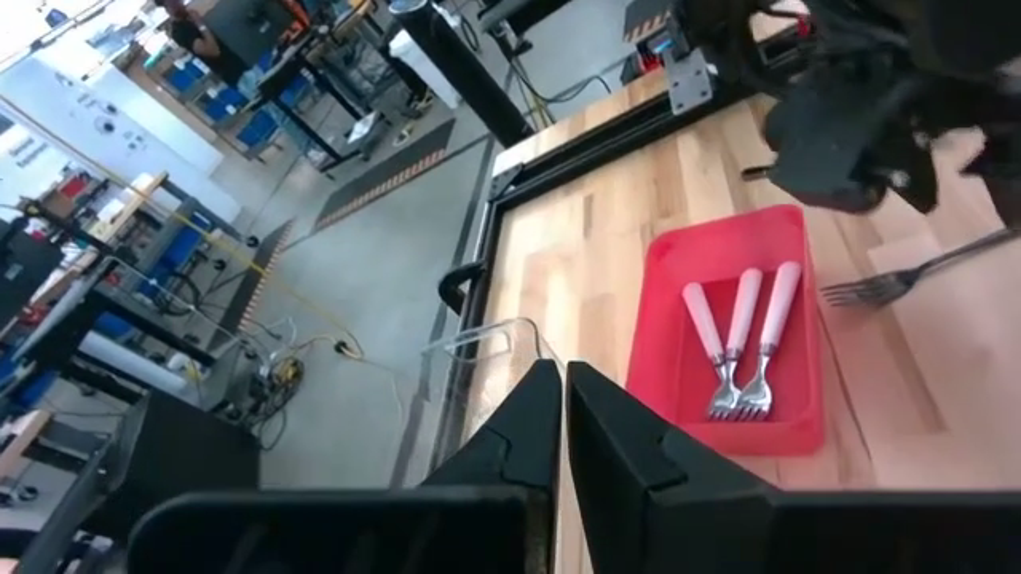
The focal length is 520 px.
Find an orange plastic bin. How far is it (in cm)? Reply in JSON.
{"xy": [704, 254], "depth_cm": 45.4}
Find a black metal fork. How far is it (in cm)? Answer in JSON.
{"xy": [873, 292], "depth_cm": 38.2}
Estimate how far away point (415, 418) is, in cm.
202.4
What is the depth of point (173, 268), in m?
3.992
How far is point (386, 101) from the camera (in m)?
4.857
